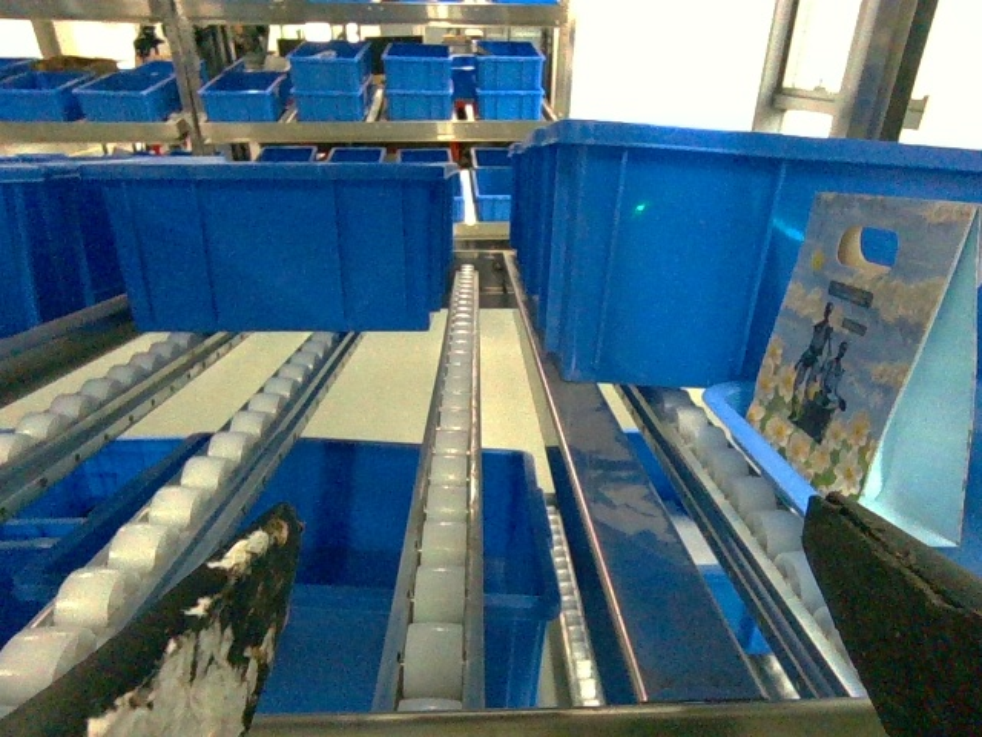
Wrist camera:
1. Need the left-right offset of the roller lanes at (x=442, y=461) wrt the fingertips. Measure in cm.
Taken left-right from the claw, the roller lanes at (x=442, y=461) is located 4.7 cm left.
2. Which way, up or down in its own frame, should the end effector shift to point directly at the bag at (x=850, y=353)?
To aim directly at the bag at (x=850, y=353), the end effector must shift, in its own frame, down.
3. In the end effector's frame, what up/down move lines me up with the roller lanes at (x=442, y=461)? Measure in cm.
The up/down move of the end effector in its own frame that lines it up with the roller lanes at (x=442, y=461) is 17.3 cm down.
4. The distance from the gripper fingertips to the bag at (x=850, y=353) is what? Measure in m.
The straight-line distance between the gripper tips and the bag at (x=850, y=353) is 0.254 m.
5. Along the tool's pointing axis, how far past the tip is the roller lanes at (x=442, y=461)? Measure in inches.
In the gripper's forward direction, the gap from the tips to the roller lanes at (x=442, y=461) measures 9.3 in.
